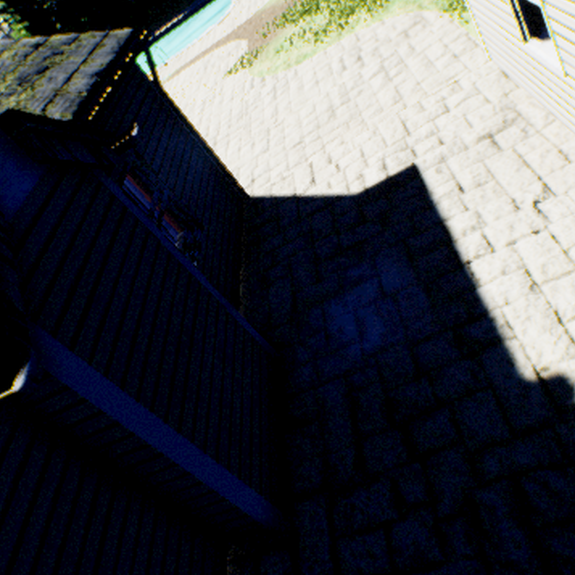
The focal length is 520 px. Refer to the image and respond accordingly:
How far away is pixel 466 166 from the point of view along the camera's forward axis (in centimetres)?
675

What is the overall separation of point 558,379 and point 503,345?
21.9 inches

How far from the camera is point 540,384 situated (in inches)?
178

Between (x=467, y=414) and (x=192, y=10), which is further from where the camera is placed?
(x=192, y=10)

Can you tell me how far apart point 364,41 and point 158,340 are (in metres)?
9.77

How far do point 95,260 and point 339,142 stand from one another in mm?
5998

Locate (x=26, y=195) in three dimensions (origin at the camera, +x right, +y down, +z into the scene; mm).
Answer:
(-1938, -690, 3684)

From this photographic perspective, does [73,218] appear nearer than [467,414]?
Yes

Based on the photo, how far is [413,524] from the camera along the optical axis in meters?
4.41

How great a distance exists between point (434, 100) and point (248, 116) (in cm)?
548

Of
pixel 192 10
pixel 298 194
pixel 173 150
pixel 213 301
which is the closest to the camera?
pixel 213 301

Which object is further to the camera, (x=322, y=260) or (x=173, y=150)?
(x=173, y=150)

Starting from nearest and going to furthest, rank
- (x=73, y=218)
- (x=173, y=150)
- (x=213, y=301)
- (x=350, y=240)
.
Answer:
(x=73, y=218), (x=213, y=301), (x=350, y=240), (x=173, y=150)

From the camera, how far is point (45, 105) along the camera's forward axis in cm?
533

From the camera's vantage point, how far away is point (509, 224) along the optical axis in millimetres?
5749

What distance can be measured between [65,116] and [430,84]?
612 cm

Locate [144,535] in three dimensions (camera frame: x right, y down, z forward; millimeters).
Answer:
(-1145, 1932, 4307)

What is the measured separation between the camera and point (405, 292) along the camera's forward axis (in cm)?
597

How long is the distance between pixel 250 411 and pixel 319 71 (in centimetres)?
908

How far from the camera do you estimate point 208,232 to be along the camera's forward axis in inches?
301

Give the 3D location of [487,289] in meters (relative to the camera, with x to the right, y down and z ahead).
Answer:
(2.03, -0.02, 5.39)

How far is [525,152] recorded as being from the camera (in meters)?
6.32

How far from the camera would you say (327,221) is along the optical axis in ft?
25.2
